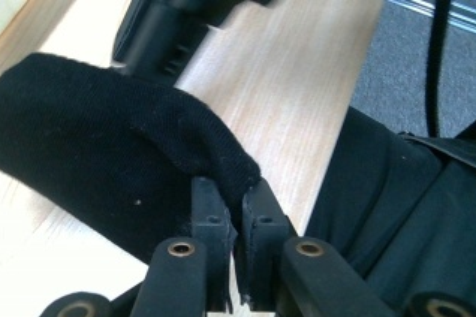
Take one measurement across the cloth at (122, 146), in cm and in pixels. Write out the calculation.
Actual span ≈ 4.6 cm
Opposite edges: (79, 218), (160, 87)
Apparent span = sqrt((160 - 79)^2 + (218 - 87)^2) = 154 px
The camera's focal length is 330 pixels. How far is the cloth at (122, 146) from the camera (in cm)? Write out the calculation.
Distance = focal length * actual span / apparent span = 330 * 4.6 / 154 = 9.9 cm
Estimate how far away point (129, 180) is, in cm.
9.3
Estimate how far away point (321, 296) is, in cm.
5.6
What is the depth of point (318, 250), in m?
0.07
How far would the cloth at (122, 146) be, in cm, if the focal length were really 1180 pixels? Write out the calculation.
Distance = focal length * actual span / apparent span = 1180 * 4.6 / 154 = 35.2 cm
